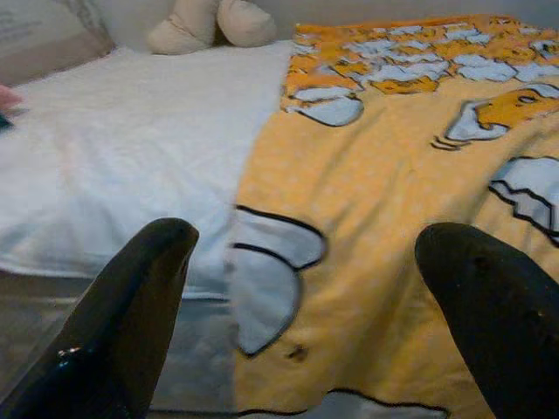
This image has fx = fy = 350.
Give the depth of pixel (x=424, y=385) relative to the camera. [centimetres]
It's about 37.0 centimetres away.

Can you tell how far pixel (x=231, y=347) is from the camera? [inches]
Maybe 17.2 inches.

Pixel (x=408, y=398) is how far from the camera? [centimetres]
37.5 centimetres from the camera.

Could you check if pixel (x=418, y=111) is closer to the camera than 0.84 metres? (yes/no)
Yes.

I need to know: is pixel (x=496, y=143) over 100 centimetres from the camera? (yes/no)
No.

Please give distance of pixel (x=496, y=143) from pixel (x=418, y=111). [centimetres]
Somewhere around 13.7 centimetres.

